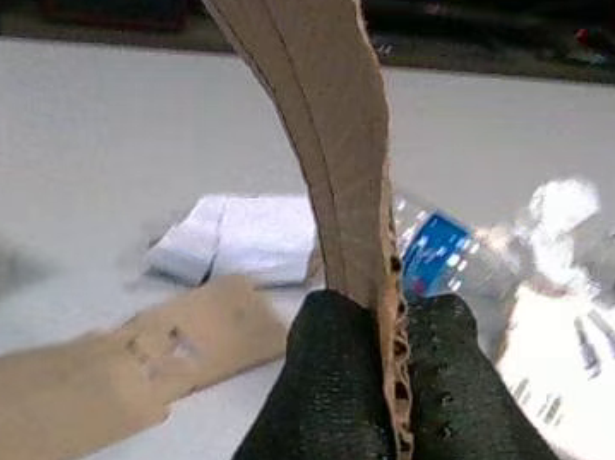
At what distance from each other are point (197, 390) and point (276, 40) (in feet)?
0.746

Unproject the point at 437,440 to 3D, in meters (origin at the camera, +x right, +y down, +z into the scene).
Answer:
(0.012, 0.020, 0.065)

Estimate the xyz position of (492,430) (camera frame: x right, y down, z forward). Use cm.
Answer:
(1.8, 1.9, 6.5)

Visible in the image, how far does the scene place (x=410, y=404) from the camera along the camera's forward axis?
0.070 metres

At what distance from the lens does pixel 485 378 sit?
72mm

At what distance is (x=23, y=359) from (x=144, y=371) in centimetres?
4.9

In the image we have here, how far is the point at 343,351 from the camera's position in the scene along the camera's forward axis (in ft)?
0.238

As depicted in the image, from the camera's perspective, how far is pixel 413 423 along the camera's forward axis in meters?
0.068

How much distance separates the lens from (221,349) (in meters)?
0.312

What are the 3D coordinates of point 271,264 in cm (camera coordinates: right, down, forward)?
(-1.8, 1.8, 35.4)

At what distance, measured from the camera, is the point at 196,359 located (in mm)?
304

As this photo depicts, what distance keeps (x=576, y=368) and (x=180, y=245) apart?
0.200m

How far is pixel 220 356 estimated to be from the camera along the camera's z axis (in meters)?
0.308

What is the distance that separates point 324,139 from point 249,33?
0.055 feet

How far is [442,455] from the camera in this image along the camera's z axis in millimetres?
64

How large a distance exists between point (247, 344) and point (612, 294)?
252 mm

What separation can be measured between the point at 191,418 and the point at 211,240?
0.378ft

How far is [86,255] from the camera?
0.368 m
